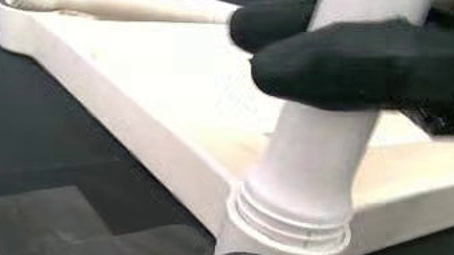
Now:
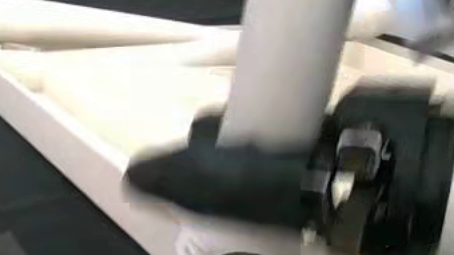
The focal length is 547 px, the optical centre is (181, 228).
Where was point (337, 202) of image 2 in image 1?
moved
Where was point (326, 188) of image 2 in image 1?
moved
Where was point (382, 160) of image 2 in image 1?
moved
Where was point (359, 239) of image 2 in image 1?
moved
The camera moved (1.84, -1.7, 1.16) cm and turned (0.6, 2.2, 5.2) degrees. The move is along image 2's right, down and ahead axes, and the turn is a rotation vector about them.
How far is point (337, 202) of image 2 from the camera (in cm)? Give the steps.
Match in image 1: it moved, so can't triangulate
Estimated depth ≈ 18.0 cm
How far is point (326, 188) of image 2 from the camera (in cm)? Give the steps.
Match in image 1: it moved, so can't triangulate
Estimated depth ≈ 17.9 cm
